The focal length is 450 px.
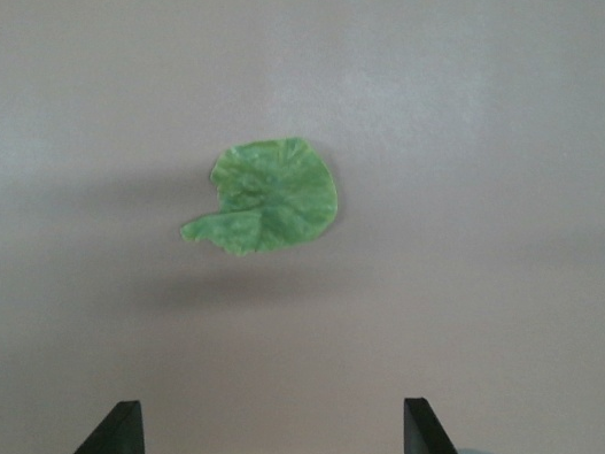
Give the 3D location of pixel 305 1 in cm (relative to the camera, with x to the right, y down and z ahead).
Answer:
(0.3, -19.3, 38.7)

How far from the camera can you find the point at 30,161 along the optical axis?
0.412 meters

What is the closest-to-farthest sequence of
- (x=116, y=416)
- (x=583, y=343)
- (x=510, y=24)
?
1. (x=116, y=416)
2. (x=510, y=24)
3. (x=583, y=343)

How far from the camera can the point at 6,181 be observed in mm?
415

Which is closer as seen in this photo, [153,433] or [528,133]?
[528,133]

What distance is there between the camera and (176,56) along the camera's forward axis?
396 mm

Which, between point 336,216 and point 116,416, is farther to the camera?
point 336,216

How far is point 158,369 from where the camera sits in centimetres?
44.9

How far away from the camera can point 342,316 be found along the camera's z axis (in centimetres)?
43.9

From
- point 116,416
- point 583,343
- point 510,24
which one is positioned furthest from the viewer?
point 583,343

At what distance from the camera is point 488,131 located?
40.7 cm

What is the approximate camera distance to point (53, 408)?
0.457 m

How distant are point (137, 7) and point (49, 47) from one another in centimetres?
8.6

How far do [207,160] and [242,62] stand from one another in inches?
3.63

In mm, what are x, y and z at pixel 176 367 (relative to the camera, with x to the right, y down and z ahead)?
(-129, 143, 449)

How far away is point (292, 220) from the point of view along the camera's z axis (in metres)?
0.417

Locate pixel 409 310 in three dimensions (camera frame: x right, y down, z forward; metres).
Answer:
(0.106, 0.083, 0.438)

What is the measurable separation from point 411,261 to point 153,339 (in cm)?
26.9

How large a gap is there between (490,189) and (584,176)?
0.089m

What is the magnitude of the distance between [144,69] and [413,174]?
261 millimetres

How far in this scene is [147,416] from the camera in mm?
459

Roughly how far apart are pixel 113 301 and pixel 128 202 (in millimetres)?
101
